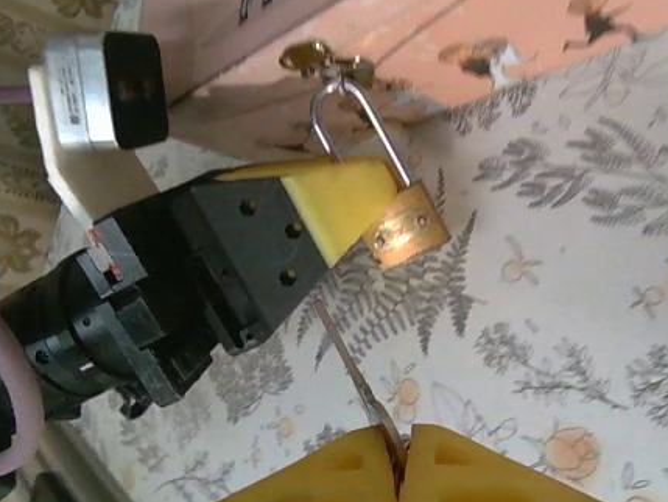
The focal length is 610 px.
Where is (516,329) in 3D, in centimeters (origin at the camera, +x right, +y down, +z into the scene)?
(6.6, 2.8, 21.6)

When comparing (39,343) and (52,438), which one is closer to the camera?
(39,343)

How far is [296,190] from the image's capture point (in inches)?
8.15

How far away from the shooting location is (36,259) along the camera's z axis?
26.86 inches

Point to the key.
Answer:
[355, 379]

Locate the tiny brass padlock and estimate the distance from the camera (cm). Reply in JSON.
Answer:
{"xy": [408, 233], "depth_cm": 22.4}

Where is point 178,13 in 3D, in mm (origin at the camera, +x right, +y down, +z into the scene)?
(-68, -104, 269)

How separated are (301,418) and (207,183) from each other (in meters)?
0.134

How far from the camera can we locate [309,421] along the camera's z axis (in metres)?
0.291

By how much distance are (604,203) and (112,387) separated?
7.86 inches

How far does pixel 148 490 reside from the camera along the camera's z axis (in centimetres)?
39.0

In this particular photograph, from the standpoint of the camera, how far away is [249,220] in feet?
0.699

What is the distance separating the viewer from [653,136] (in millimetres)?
188

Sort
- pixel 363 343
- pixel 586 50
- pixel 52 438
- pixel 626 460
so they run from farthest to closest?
1. pixel 52 438
2. pixel 363 343
3. pixel 586 50
4. pixel 626 460

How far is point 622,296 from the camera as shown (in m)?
0.189

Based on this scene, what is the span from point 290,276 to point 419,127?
3.79 inches

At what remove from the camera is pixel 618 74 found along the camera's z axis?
20.1cm

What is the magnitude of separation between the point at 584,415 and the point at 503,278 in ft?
0.185

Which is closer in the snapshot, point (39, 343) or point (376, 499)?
point (376, 499)
